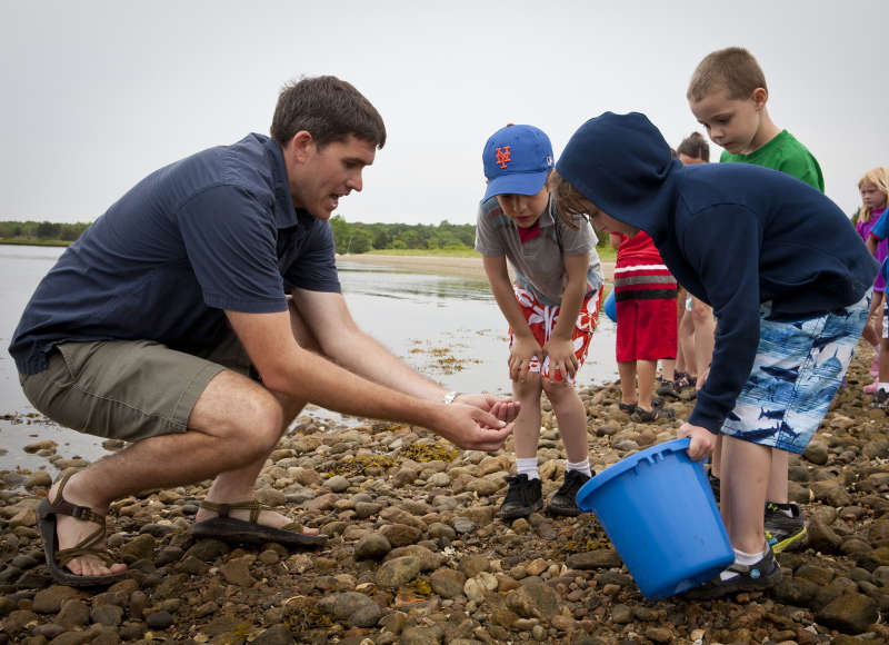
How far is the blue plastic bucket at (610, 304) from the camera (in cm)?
575.8
